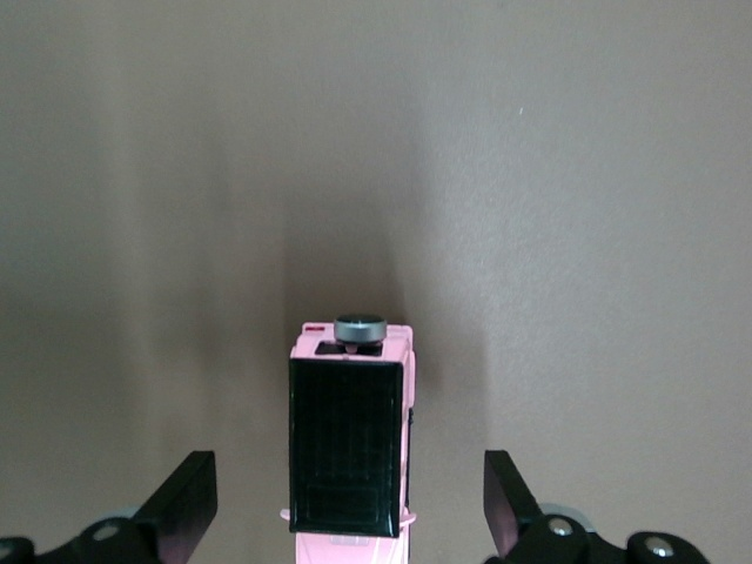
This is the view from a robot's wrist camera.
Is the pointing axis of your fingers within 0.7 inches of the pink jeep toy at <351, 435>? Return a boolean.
true
